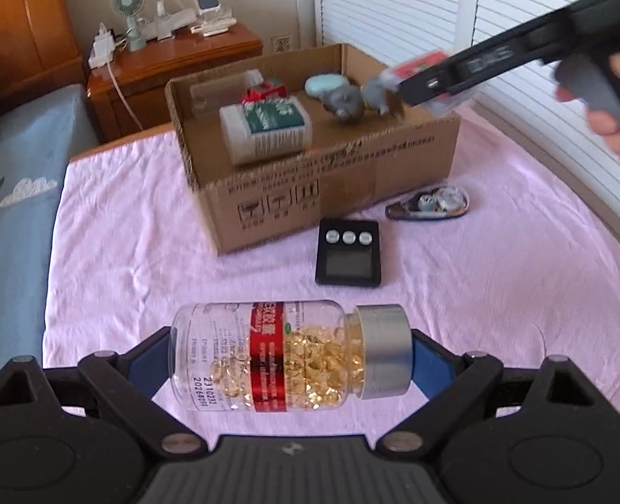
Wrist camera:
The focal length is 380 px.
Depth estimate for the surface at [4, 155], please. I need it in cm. 62.3 cm
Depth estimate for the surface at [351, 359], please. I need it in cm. 12.7 cm
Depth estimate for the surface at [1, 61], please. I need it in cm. 69.8 cm
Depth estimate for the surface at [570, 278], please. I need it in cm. 28.5 cm
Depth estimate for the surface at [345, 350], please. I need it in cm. 12.8 cm
